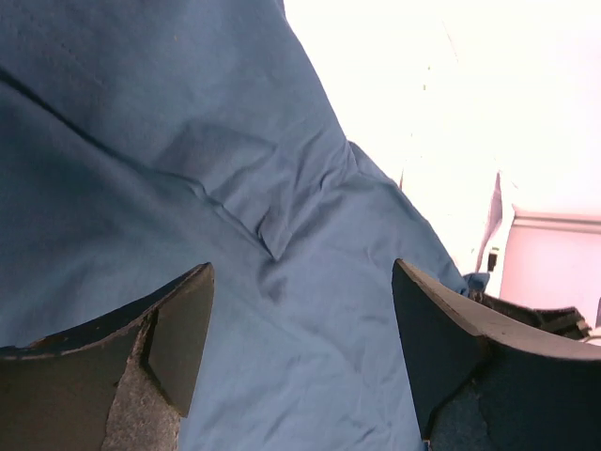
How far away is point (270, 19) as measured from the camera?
0.631ft

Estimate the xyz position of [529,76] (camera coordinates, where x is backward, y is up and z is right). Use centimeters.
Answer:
(-44.0, 18.2, 27.0)

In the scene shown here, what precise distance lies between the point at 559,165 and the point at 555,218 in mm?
233

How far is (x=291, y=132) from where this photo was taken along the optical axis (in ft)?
0.739

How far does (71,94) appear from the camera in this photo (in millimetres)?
137

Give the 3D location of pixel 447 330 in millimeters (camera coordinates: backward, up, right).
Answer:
(-92, -26, 36)

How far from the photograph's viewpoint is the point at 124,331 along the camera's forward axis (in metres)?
0.082

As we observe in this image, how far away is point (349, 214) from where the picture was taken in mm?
292

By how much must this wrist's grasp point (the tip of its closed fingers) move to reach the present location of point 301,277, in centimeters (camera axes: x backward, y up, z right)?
(-10.4, -1.6, -0.1)

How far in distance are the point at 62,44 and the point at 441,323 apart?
0.520ft

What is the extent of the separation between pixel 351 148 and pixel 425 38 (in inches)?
7.53

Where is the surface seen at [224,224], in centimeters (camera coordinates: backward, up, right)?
(-19.8, 0.2, -4.4)

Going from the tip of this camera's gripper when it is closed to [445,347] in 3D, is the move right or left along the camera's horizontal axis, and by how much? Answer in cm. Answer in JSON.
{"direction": "right", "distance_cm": 3.7}

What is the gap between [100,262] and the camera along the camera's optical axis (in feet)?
0.492

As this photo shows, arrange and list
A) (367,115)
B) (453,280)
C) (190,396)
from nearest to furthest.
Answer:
1. (190,396)
2. (367,115)
3. (453,280)

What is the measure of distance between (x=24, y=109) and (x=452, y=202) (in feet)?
1.511

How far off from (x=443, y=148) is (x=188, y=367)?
40.8 cm

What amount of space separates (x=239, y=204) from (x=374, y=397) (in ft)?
0.839

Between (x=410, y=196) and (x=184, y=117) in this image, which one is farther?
(x=410, y=196)

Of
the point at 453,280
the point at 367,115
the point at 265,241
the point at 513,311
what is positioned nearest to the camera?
the point at 265,241

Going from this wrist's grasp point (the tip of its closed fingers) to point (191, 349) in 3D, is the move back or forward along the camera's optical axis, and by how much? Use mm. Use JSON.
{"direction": "back", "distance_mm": 30}

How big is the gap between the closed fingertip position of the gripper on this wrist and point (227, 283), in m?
0.069

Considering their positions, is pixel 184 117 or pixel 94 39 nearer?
pixel 94 39

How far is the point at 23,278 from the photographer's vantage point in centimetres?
13.0

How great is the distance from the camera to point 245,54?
0.190 meters

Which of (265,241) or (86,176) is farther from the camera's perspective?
(265,241)

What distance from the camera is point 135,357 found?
8.2 cm
